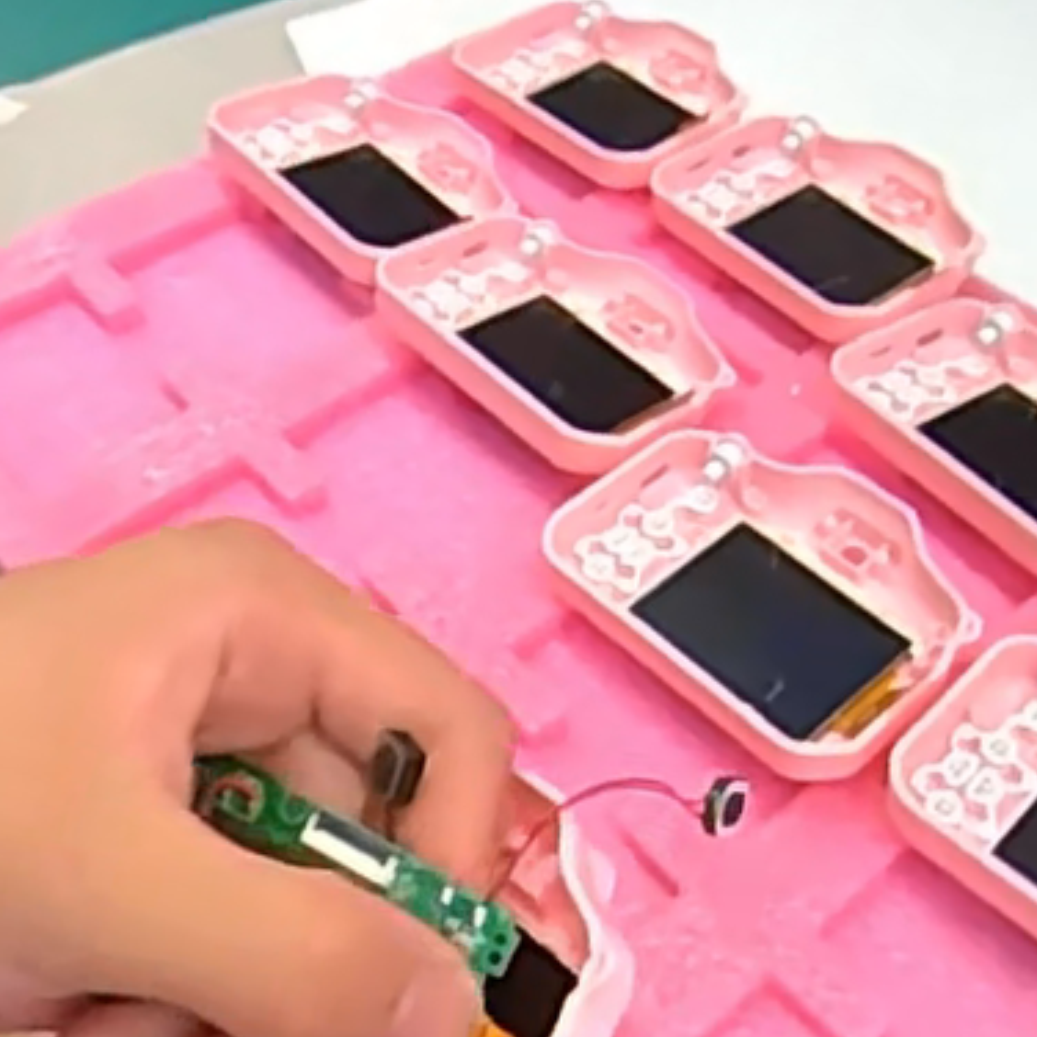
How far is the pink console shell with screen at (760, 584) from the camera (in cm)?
33.7
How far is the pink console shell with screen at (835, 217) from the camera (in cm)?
42.9
